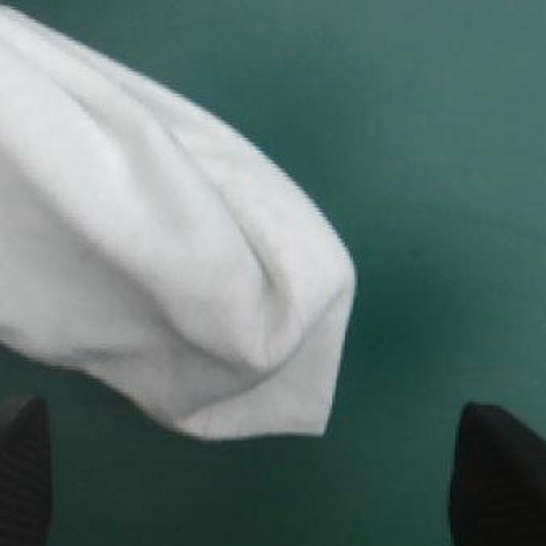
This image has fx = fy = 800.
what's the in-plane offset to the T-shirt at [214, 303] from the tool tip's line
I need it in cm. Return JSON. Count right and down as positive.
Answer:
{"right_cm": -0.6, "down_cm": -1.4}
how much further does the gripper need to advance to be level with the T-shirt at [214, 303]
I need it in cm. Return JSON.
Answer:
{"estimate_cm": 2.6}
